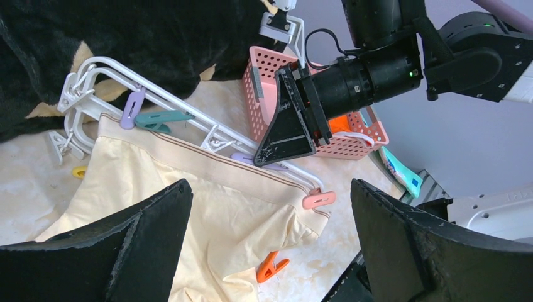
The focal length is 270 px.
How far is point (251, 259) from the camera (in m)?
0.32
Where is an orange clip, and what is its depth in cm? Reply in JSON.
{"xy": [269, 268], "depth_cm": 38.3}
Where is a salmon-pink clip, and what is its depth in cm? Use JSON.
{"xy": [318, 199], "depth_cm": 31.3}
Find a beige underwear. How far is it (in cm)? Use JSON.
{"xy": [250, 220], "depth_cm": 32.3}
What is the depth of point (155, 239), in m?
0.10
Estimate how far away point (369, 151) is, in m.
0.59
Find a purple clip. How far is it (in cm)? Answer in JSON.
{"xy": [136, 99], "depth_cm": 29.4}
